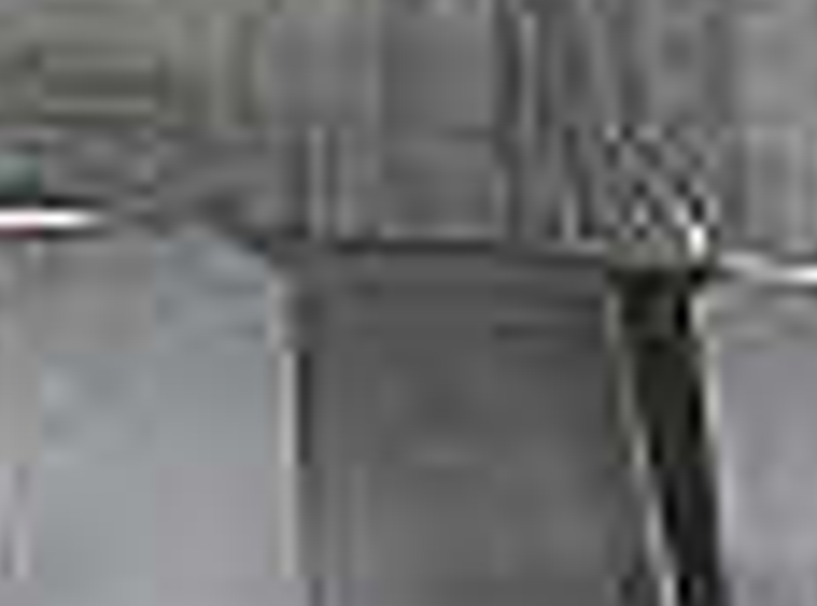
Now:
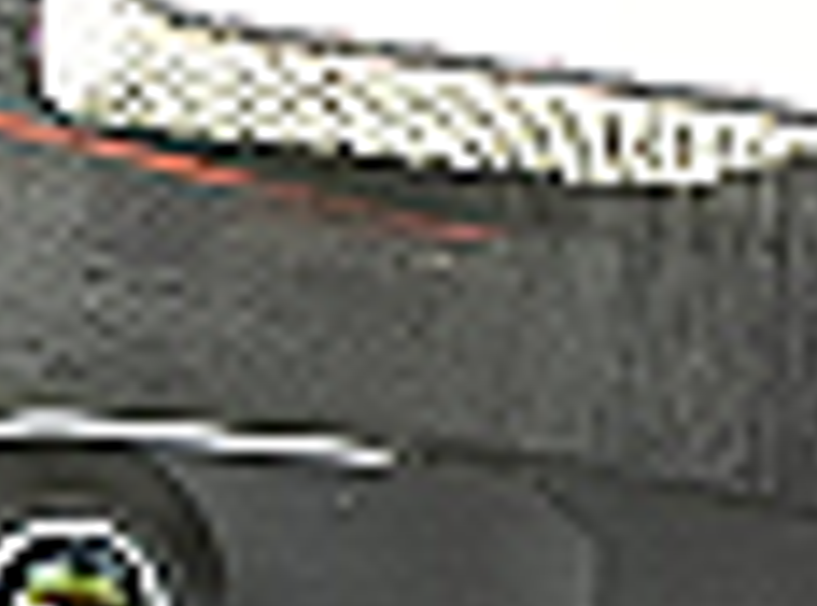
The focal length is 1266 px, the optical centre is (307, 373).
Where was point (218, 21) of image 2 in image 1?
out of view
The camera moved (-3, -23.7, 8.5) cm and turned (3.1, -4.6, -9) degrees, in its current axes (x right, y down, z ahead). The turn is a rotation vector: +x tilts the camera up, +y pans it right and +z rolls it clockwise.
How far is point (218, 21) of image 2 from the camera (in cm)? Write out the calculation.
Match in image 1: out of view, so can't triangulate
Estimated depth ~ 48.9 cm
